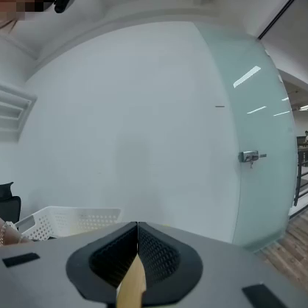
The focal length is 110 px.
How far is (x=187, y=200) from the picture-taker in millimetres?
811

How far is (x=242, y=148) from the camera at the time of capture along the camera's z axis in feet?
2.55

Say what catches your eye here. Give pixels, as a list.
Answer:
- thin tan card (130, 298)
- frosted glass door (268, 159)

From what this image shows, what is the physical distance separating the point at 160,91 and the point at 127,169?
646mm

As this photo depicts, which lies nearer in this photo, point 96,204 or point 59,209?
point 59,209

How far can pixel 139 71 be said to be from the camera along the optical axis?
2.620 ft

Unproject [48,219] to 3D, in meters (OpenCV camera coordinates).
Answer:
(-0.418, 0.256, 0.284)

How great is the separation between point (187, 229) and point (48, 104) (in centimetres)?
176.8

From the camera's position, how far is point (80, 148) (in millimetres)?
811

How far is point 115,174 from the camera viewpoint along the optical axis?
2.683ft

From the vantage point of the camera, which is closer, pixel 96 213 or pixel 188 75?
pixel 96 213

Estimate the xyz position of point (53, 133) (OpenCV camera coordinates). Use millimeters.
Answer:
(-932, -216, 801)

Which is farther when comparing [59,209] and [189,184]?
[189,184]

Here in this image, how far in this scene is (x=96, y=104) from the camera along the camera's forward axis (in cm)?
80.5

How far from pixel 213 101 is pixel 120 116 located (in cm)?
72.7

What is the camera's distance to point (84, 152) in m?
0.81

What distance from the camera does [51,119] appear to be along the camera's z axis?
79.7 cm

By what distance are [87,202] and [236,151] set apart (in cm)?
130.7
